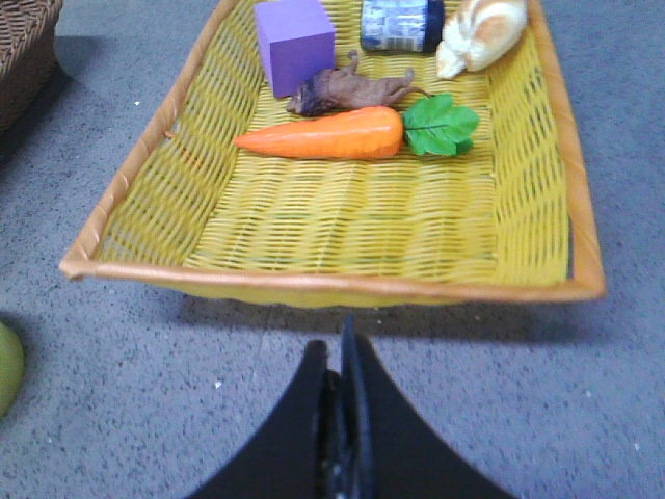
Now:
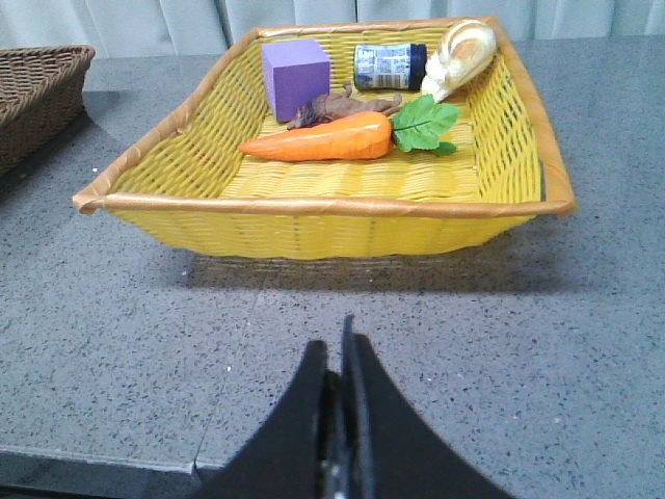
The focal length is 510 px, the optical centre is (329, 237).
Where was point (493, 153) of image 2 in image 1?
[514, 169]
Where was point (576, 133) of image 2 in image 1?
[603, 122]
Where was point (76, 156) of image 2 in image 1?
[55, 136]
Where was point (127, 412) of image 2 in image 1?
[138, 479]
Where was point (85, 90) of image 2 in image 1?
[57, 39]
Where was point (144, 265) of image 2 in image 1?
[142, 293]
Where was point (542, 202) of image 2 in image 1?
[569, 282]
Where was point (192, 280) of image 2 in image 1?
[193, 314]
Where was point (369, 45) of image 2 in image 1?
[379, 1]
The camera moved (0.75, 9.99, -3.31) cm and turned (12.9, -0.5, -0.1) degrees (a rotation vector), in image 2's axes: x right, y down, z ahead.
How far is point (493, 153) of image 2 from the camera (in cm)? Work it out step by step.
Match in image 1: (514, 169)
Lens distortion: small
Corrected for the turn = (514, 169) rotated by (-12.9, 0.5, 0.1) degrees = (518, 285)
Parallax in y = 285 − 153 = 132 px
Pixels from centre = 285 − 237 = 48 px
Depth = (focal length × move down − pixels from centre × move ahead) / parallax = (510 × 9.99 − 48 × (-3.31)) / 132 = (5094.9 − (-158.88)) / 132 = 5253.78 / 132 = 39.8 cm
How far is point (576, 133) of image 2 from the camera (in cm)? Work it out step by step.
Match in image 1: (603, 122)
Lens distortion: small
Corrected for the turn = (603, 122) rotated by (-12.9, 0.5, 0.1) degrees = (602, 239)
Parallax in y = 239 − 133 = 106 px
Pixels from centre = 239 − 237 = 2 px
Depth = (focal length × move down − pixels from centre × move ahead) / parallax = (510 × 9.99 − 2 × (-3.31)) / 106 = (5094.9 − (-6.62)) / 106 = 5101.52 / 106 = 48.1 cm
